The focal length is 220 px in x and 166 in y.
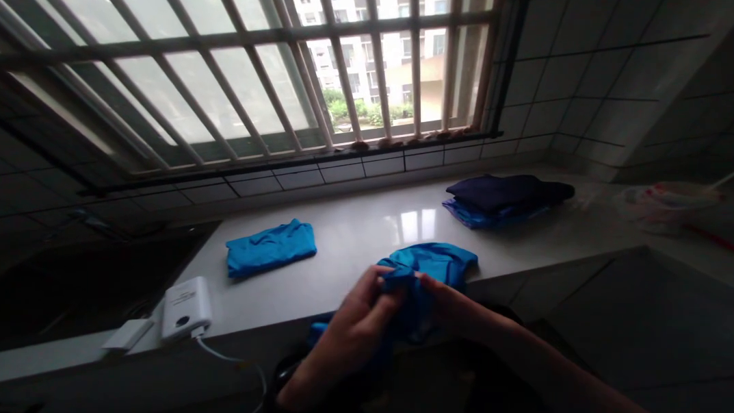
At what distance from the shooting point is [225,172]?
2.370ft

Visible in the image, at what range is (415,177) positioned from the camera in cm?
83.5

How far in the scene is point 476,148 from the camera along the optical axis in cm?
76.5

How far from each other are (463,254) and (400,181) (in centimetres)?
47.2

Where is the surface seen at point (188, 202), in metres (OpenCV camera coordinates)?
(-0.588, -0.018, 0.758)

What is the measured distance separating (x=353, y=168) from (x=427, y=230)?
2.236ft

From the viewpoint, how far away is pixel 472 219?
0.53 metres

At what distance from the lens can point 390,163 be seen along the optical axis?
0.77 meters

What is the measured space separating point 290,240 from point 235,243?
134 mm

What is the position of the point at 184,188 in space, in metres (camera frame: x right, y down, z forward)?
(-0.586, -0.076, 0.740)

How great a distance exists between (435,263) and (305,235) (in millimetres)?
351

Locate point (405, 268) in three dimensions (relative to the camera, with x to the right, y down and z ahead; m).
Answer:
(0.040, 0.084, 0.216)

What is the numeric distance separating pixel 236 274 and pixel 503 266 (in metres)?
0.60

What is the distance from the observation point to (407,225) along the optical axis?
1057 mm

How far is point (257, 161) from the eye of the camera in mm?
713

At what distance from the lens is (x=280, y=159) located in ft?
2.34

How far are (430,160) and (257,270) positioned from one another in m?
0.69

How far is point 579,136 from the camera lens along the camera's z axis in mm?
680
